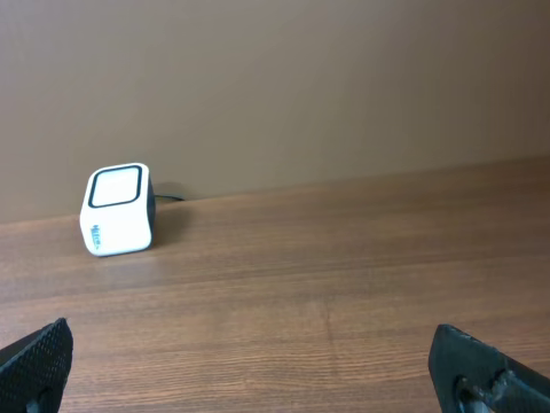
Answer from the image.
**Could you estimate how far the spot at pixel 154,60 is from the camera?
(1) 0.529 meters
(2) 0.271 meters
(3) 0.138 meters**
1

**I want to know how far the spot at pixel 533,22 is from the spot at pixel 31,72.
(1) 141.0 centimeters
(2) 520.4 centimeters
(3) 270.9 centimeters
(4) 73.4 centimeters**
4

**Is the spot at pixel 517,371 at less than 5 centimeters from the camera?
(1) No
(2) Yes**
1

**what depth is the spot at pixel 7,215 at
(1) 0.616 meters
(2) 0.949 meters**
1

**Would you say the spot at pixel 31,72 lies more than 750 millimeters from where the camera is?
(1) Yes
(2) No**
2

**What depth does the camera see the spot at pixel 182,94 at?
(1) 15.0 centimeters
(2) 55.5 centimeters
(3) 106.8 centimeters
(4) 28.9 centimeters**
2

